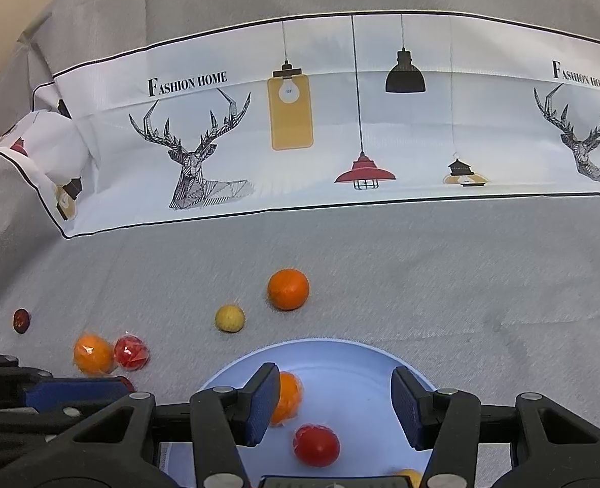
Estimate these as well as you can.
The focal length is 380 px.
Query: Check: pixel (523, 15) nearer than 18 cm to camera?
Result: no
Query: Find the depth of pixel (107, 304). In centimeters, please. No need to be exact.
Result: around 39 cm
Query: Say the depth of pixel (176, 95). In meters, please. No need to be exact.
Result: around 0.54 m
